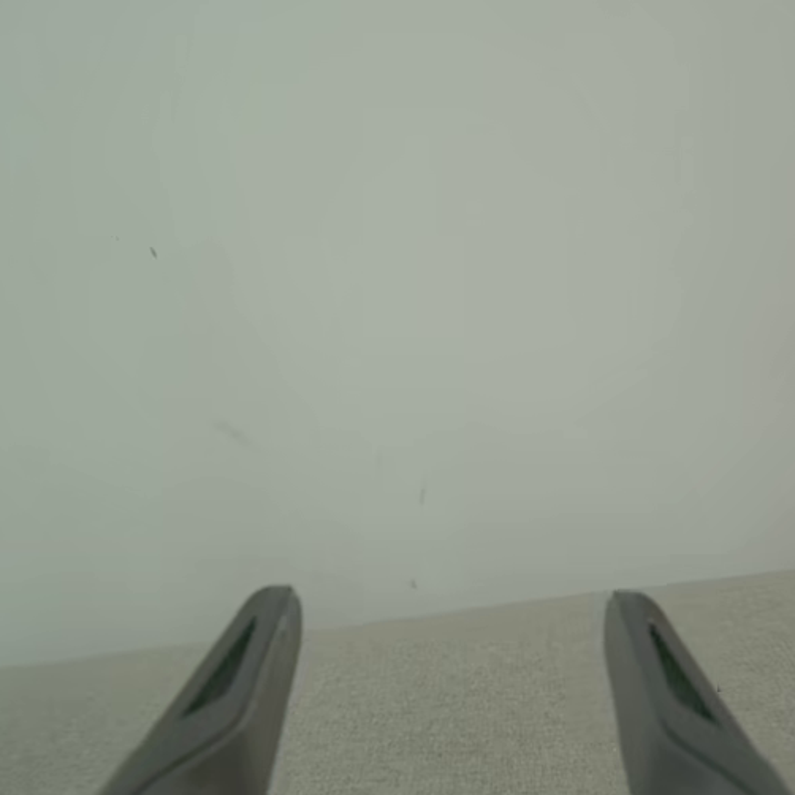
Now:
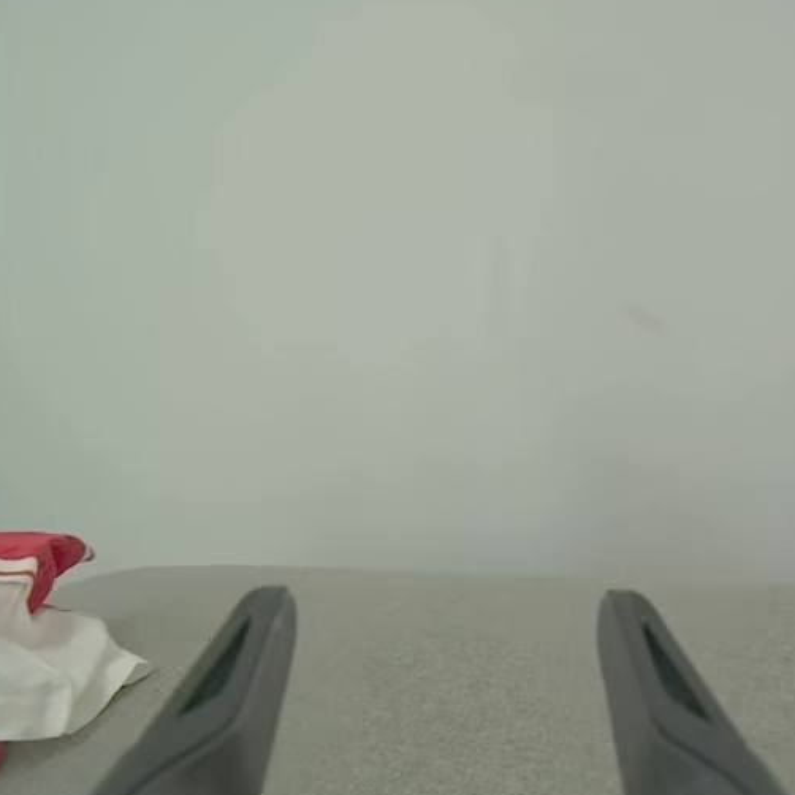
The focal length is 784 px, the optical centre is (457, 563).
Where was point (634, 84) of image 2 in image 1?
[197, 260]
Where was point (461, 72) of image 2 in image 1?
[51, 241]
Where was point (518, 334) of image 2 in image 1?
[128, 454]
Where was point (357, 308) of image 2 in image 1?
out of view
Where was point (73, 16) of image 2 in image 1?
out of view
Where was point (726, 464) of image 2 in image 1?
[317, 549]
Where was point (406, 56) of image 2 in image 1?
out of view
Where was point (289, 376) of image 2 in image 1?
out of view
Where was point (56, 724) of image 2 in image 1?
out of view
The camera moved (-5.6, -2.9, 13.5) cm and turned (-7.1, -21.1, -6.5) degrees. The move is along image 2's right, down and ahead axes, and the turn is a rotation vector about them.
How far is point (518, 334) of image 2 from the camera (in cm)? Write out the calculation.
Same point in image 1: (128, 454)
Lens distortion: small
Corrected for the turn = (128, 454) rotated by (7.1, 21.1, 6.5) degrees = (448, 345)
Parallax in x = 448 - 518 = -70 px
Pixels from centre = 448 - 457 = -9 px
Depth = (focal length * move right - pixels from centre * move ahead) / parallax = (784 * (-5.6) - (-9) * 13.5) / (-70) = (-4390.4 - (-121.5)) / (-70) = -4268.9 / (-70) = 61.0 cm
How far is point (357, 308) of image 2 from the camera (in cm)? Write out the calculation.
Same point in image 1: out of view, so can't triangulate
Depth by eye ≈ 67.6 cm
